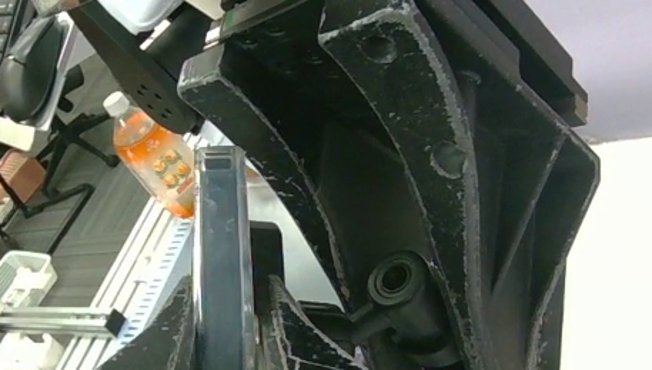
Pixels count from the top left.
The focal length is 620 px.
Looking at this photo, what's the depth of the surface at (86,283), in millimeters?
2240 millimeters
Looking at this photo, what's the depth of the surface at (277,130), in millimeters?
173 millimeters
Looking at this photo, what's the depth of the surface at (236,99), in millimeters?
166 millimeters
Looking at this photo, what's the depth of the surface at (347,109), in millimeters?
178 millimeters
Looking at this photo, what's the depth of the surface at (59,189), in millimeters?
2900 millimeters
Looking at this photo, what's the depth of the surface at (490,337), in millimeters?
169 millimeters
